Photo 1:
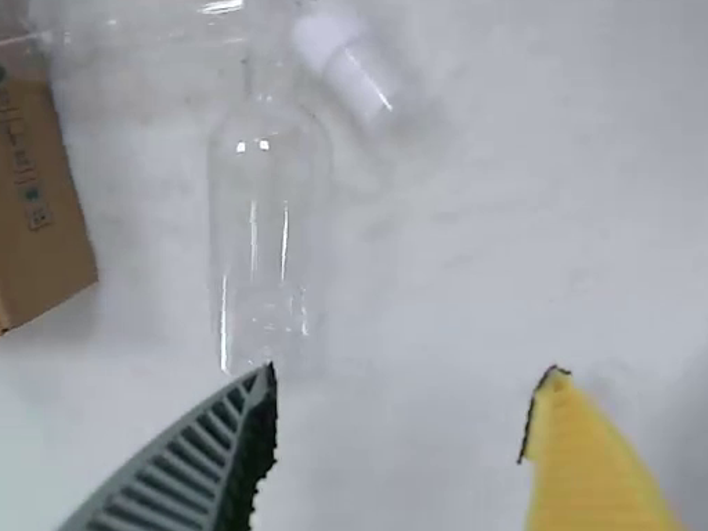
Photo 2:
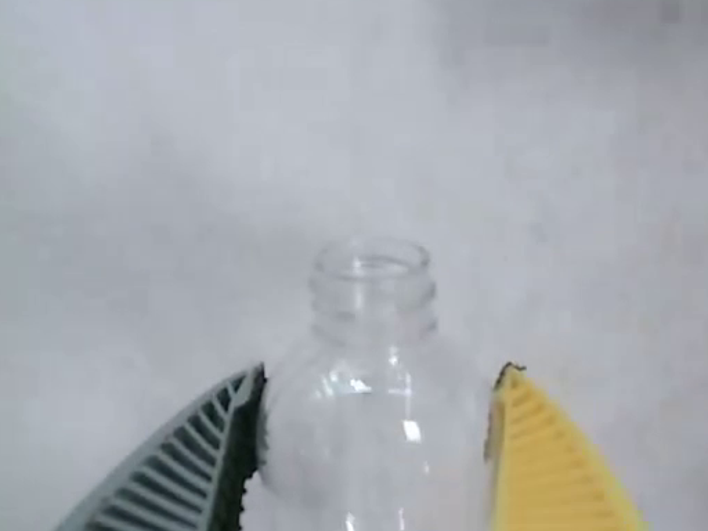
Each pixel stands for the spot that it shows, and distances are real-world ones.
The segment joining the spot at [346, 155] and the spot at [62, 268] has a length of 4 in.
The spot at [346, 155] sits 7 in from the camera.
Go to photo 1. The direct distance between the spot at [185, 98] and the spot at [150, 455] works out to 7 in.
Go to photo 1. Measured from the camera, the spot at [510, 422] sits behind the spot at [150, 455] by 6 in.
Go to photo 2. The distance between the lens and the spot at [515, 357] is 7 in.
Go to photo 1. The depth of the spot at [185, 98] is 10 in.
